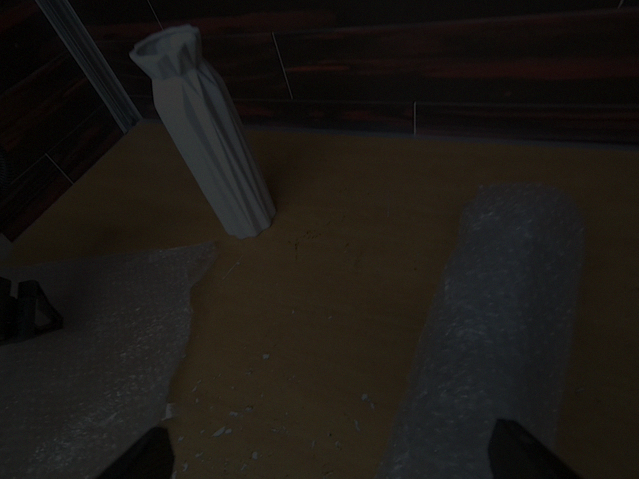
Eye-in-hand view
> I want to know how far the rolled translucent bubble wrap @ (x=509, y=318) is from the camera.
About 0.24 m.
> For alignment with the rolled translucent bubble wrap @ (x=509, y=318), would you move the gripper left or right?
The answer is right.
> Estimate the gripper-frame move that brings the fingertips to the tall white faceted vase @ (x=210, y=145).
Should be 0.13 m to the left, 0.02 m up and 0.33 m forward.
